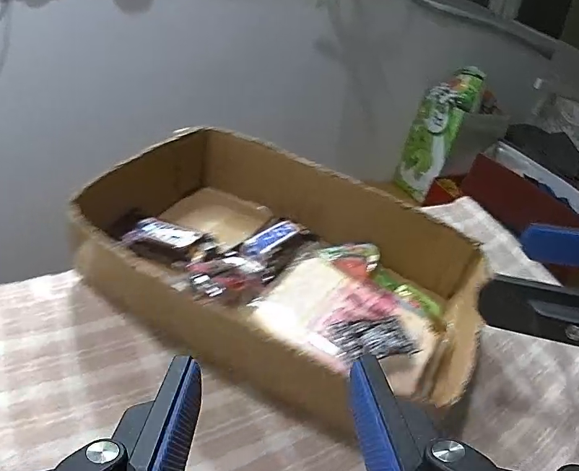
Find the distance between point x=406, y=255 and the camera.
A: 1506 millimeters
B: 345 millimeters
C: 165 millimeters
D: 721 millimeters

B

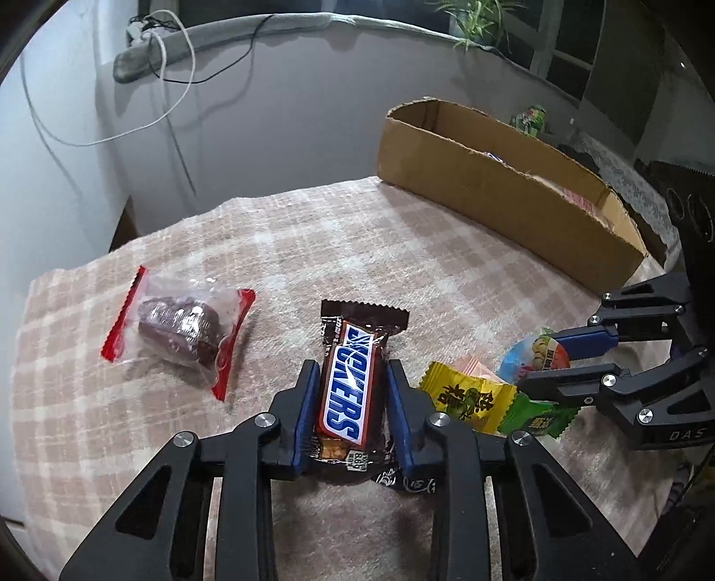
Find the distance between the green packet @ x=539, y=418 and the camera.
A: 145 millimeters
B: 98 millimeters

B

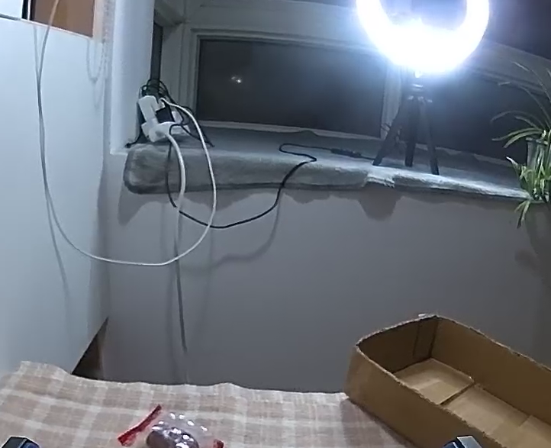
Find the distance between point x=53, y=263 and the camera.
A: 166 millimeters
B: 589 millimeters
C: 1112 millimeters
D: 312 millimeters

B

